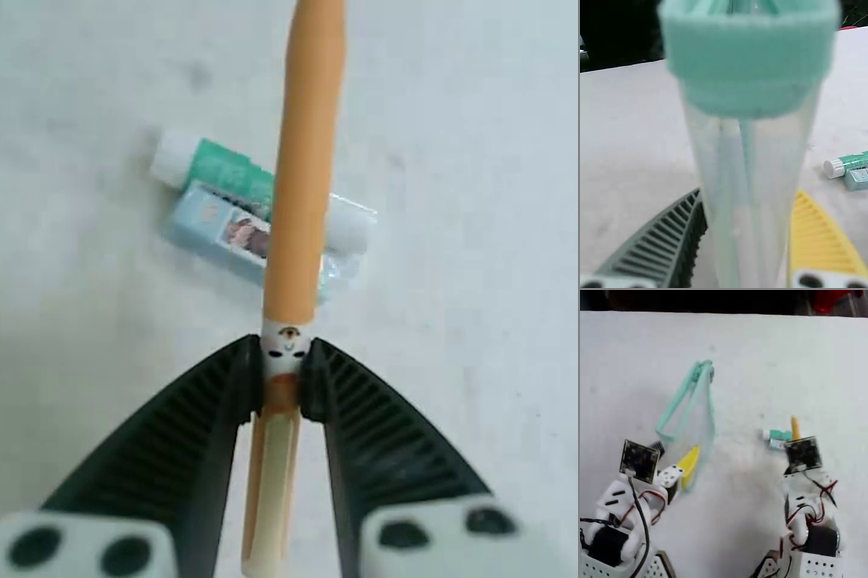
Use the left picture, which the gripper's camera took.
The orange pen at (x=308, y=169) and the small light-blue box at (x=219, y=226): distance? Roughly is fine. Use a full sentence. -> distance from the orange pen at (x=308, y=169) to the small light-blue box at (x=219, y=226) is roughly 8 centimeters
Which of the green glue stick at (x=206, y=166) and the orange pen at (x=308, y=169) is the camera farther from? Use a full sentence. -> Looking at the green glue stick at (x=206, y=166) and the orange pen at (x=308, y=169), the one further back is the green glue stick.
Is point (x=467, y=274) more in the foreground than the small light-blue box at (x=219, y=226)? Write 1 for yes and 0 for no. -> 0
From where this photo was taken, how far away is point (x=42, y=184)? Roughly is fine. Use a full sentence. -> In camera coordinates, point (x=42, y=184) has a depth of 20 centimeters.
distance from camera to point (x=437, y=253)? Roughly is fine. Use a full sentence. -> In this image, the depth of point (x=437, y=253) is roughly 23 centimeters.
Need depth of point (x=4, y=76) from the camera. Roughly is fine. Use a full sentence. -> Seen from the camera, point (x=4, y=76) lies at a depth of 21 centimeters.
